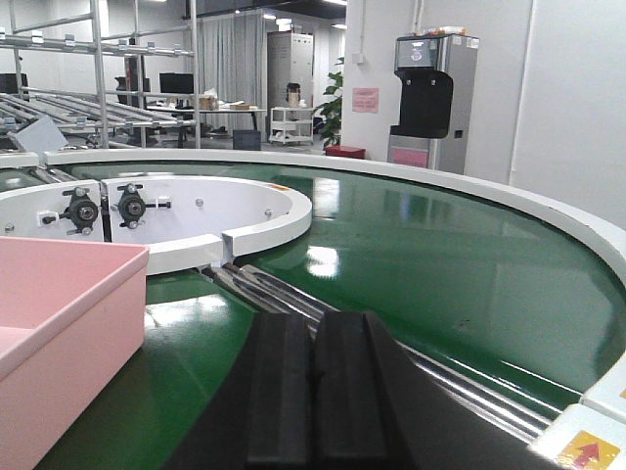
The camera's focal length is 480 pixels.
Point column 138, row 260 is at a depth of 46.2 cm.
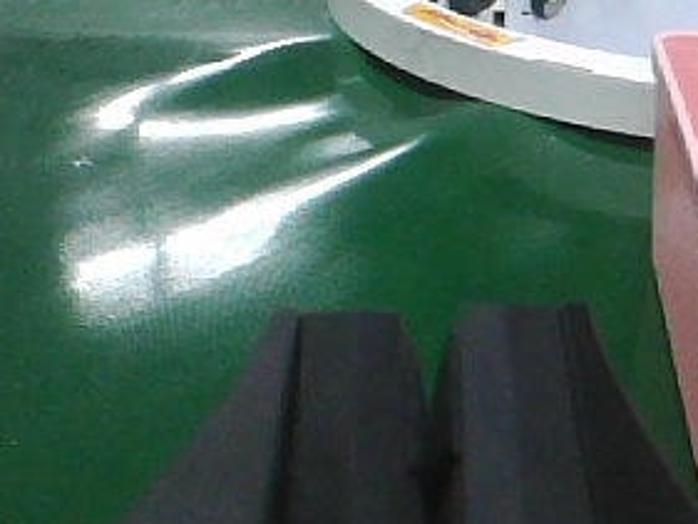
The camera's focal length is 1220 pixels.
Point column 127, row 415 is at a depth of 41.5 cm.
